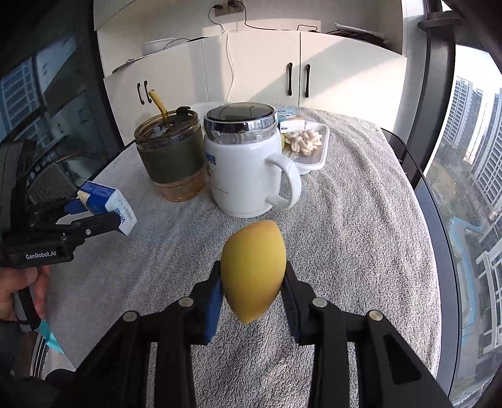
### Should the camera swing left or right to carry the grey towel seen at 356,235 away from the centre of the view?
Left.

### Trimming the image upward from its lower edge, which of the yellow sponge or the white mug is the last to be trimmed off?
The white mug.

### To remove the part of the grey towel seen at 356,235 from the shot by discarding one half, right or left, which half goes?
Right.

